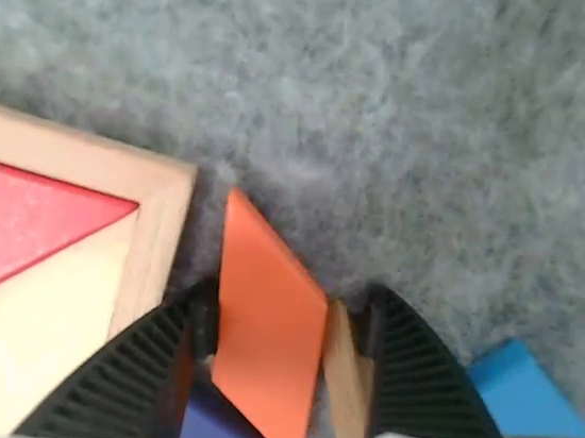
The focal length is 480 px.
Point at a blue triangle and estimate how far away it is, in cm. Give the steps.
Pixel: (527, 406)
Edges: (488, 355), (549, 436)
Apparent size = sqrt((549 - 488)^2 + (436 - 355)^2) = 101 px
Actual size ≈ 2.7 cm
Depth = focal length * actual size / apparent size = 480 * 2.7 / 101 = 12.8 cm
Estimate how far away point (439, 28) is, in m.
0.10
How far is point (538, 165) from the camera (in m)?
0.11
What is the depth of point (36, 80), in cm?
10.6
